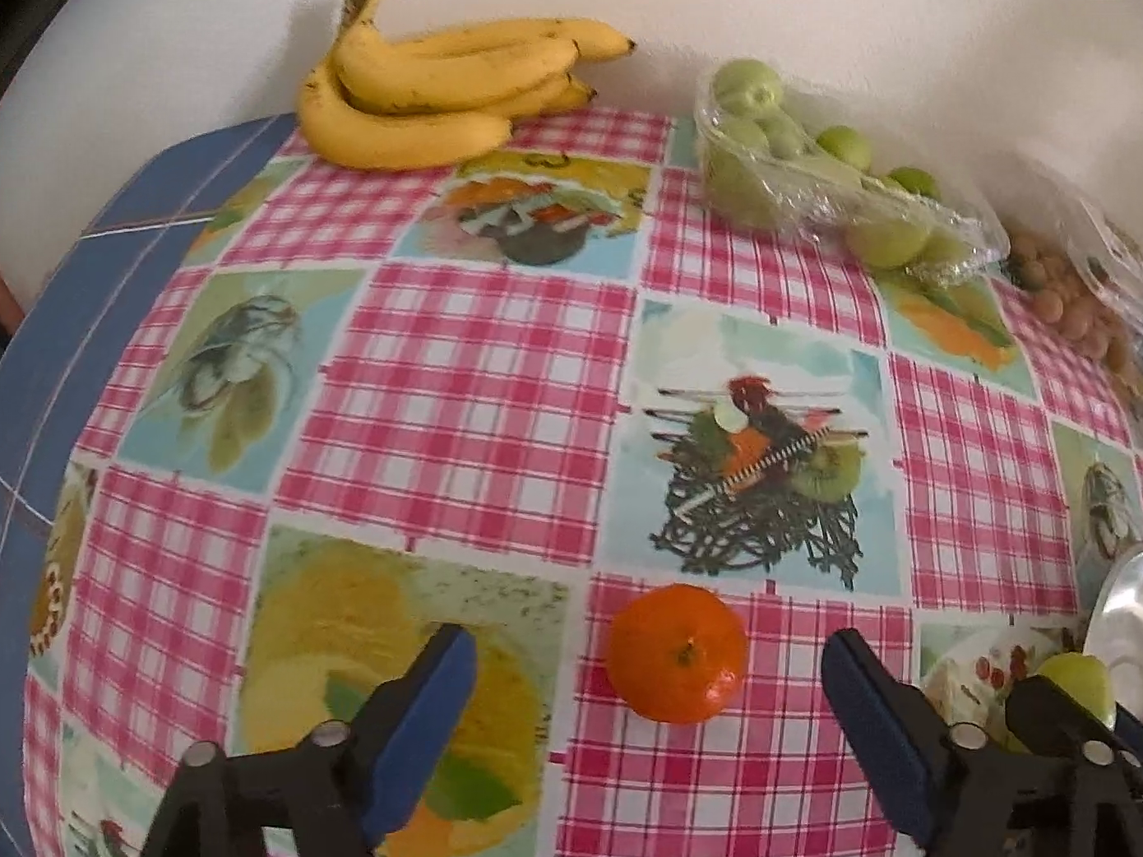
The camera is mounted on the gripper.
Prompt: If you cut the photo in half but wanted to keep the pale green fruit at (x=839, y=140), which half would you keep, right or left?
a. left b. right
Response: b

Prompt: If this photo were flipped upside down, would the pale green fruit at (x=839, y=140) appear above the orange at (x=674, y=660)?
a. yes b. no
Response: b

